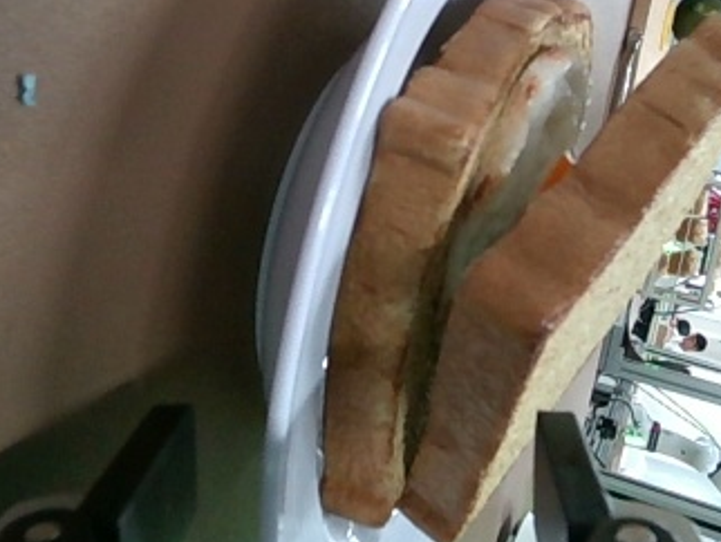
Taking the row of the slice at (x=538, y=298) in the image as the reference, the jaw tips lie below it.
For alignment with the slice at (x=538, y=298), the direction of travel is right.
